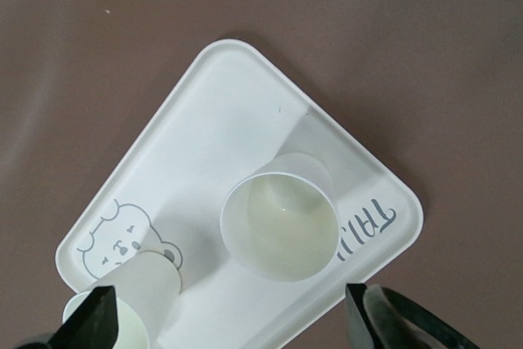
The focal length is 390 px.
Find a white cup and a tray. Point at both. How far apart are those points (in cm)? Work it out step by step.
White cup: at (146, 282), depth ~ 32.2 cm
Tray: at (232, 114), depth ~ 31.7 cm
Offset across the image ~ 15.6 cm
Depth offset = 32.2 - 31.7 = 0.5 cm
Total distance = sqrt(offset across the image**2 + depth offset**2) = sqrt(15.6**2 + 0.5**2) = 15.6 cm
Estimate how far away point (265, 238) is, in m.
0.285
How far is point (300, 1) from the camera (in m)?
0.286
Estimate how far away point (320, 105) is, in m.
0.301
